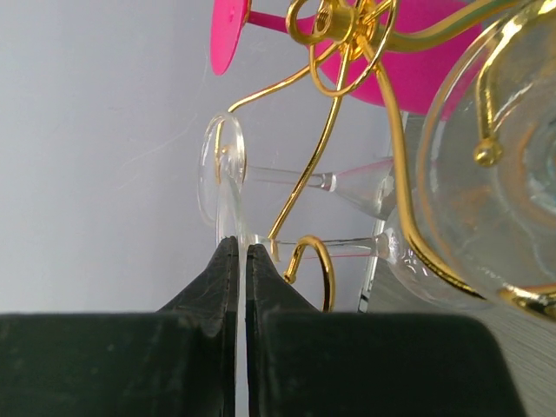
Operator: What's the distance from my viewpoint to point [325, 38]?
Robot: The camera is 15.3 cm from point [325, 38].
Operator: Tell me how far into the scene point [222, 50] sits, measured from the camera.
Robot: I'd estimate 22.8 cm.
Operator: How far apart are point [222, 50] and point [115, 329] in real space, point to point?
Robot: I get 22.4 cm.
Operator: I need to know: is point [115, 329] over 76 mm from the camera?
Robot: No.
